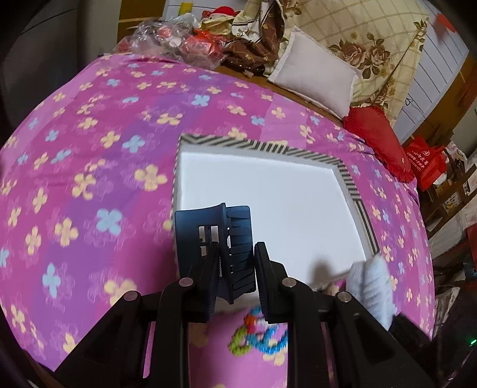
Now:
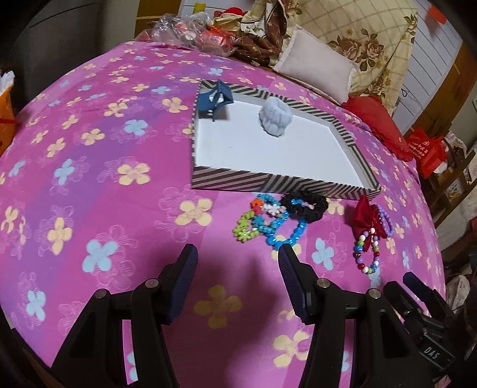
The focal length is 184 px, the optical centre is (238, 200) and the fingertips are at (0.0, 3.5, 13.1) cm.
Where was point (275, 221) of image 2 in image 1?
[267, 334]
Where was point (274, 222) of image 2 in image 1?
[265, 337]
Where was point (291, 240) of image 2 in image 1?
[281, 345]
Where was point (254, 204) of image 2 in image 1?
[246, 321]
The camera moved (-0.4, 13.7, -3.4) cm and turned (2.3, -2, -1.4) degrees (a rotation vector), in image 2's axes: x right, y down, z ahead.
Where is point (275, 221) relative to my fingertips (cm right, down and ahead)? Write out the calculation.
Same point in image 1: (267, 334)
Lens distortion: too large to triangulate
Depth ≈ 19.8 cm
Right of the camera = (x − centre x) × depth / focal length = (275 − 238) × 19.8 / 184 = 4.0 cm
Down from the camera = (y − centre y) × depth / focal length = (221 − 200) × 19.8 / 184 = 2.3 cm
Offset = (right, down, depth) − fingertips = (4.0, 2.3, 19.8) − (0.0, 3.5, 13.1) = (4.0, -1.2, 6.7) cm
Would closing now pinch that exact spot? no
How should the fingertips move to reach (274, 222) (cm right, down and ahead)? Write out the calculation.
Same point in image 1: (265, 337)
Lens distortion: too large to triangulate
Depth ≈ 19.0 cm
Right of the camera = (x − centre x) × depth / focal length = (274 − 238) × 19.0 / 184 = 3.7 cm
Down from the camera = (y − centre y) × depth / focal length = (222 − 200) × 19.0 / 184 = 2.3 cm
Offset = (right, down, depth) − fingertips = (3.7, 2.3, 19.0) − (0.0, 3.5, 13.1) = (3.7, -1.2, 5.9) cm
Would closing now pinch that exact spot? no
